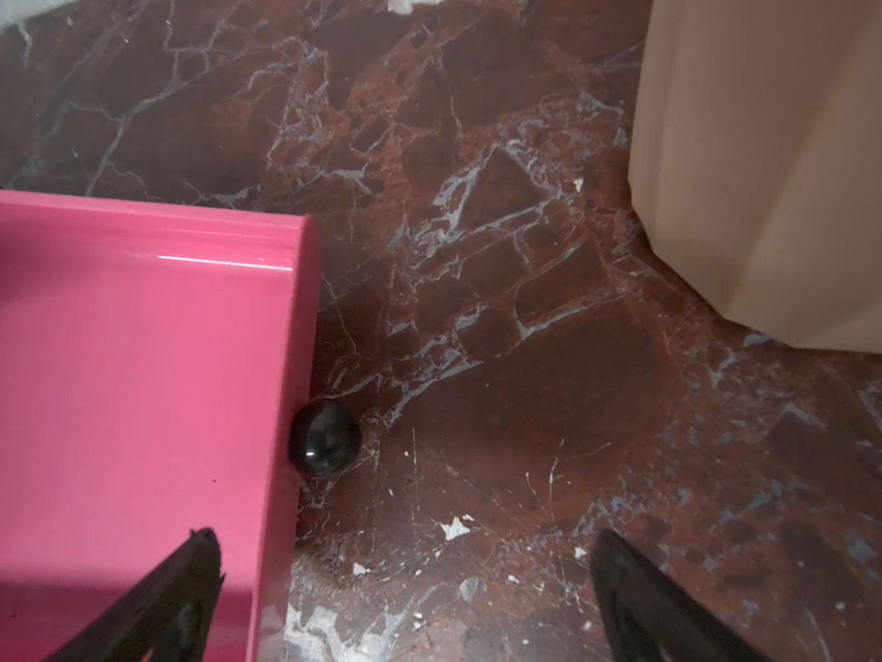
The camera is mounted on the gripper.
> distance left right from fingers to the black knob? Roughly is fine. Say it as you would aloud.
three centimetres to the left
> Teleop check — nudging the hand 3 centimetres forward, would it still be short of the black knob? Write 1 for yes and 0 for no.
1
